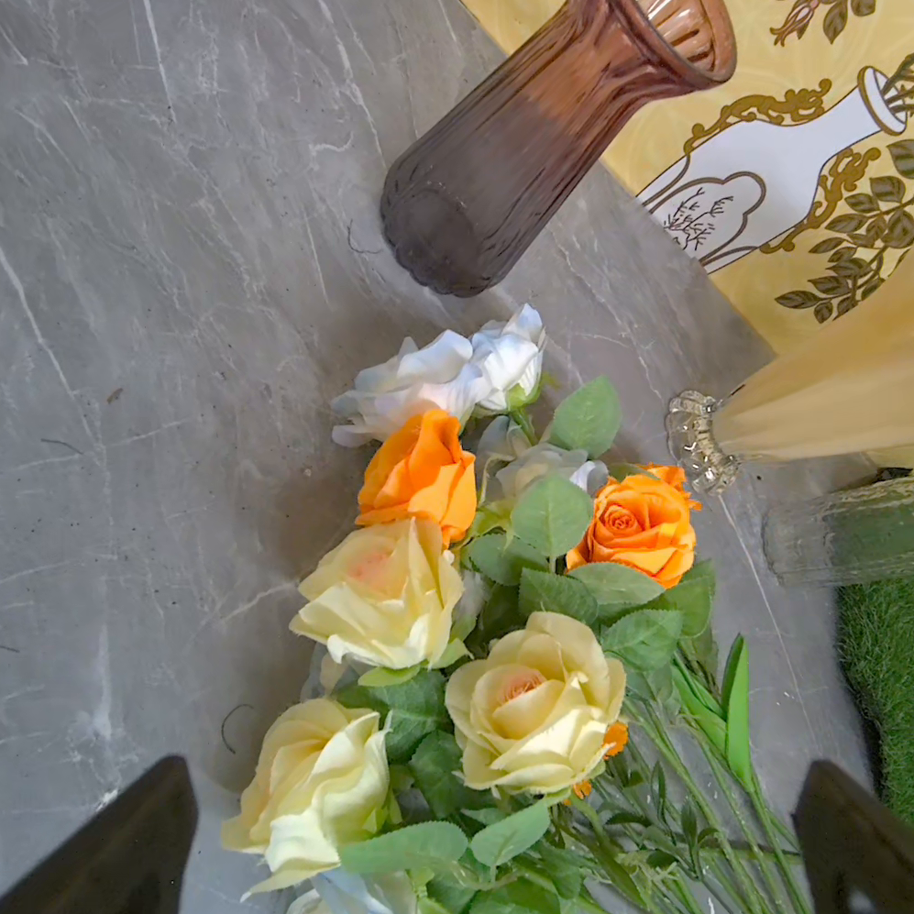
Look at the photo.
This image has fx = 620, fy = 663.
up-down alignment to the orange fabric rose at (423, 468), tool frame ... 0.06 m down
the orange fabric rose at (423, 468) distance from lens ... 0.30 m
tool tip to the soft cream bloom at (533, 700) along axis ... 0.13 m
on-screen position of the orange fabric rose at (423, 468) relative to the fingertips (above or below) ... above
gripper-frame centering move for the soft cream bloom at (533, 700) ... 0.02 m right / 0.12 m down
